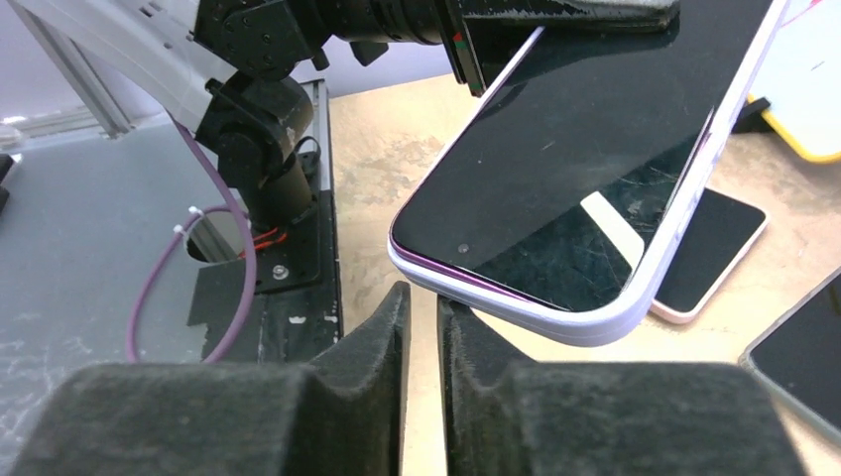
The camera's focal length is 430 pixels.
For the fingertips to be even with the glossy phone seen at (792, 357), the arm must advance 3.5 cm.
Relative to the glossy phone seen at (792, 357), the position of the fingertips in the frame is higher.
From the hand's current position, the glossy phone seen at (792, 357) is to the right.
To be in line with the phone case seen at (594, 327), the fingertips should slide 3.6 cm right.
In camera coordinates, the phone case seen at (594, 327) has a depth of 9.0 cm.
